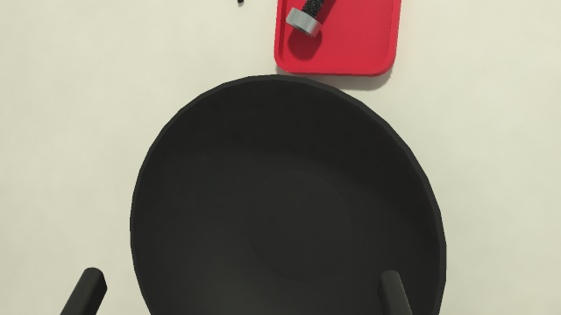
What is the true 3D distance from the tray seen at (340, 38) to the bowl seen at (282, 206)? Measure in centimeters. Just the number.

12.2

What is the distance between point (216, 262) and point (204, 241), measured point to point? Measure in centimeters. Just the number.

1.9

How far is point (188, 10) away from point (216, 75)? Measure in centimeters. Just the number.

5.8

So how far away from us is the bowl seen at (282, 206) in this picture? Measure in centimeters. Just the number.

28.7

